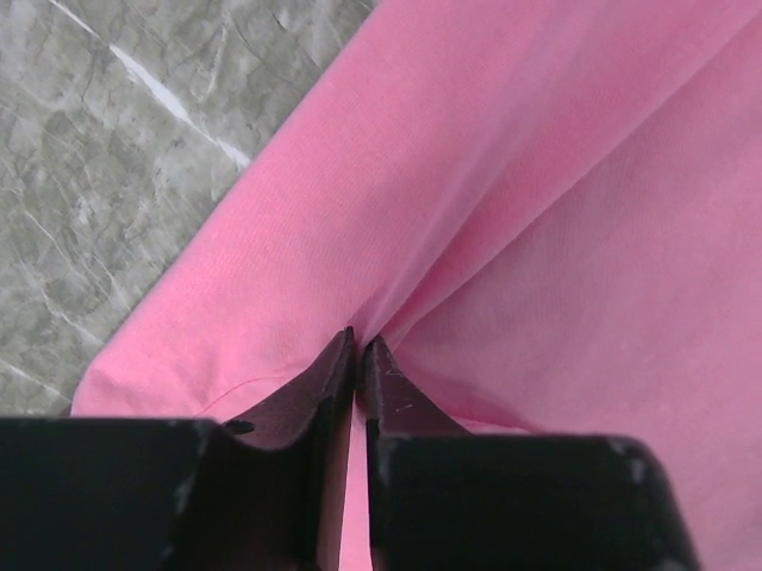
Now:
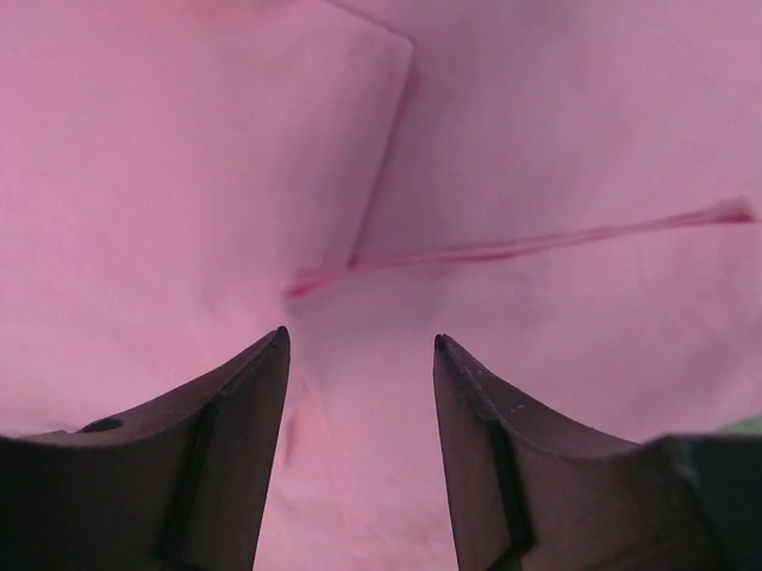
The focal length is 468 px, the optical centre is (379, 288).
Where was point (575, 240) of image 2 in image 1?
out of view
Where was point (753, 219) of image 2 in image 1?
out of view
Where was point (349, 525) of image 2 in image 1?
out of view
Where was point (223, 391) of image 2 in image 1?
on the gripper
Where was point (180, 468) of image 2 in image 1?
on the gripper
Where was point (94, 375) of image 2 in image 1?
out of view
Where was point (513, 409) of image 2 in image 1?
on the gripper
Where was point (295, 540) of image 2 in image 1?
out of view
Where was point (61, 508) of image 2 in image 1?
on the gripper
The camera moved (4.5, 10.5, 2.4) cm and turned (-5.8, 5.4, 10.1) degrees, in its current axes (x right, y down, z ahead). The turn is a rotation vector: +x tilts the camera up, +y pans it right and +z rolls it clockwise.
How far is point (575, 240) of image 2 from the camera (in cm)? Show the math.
Same point in image 1: out of view, so can't triangulate
Depth ≈ 17.6 cm
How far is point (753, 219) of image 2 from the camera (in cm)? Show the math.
Same point in image 1: out of view, so can't triangulate
Depth ≈ 17.6 cm
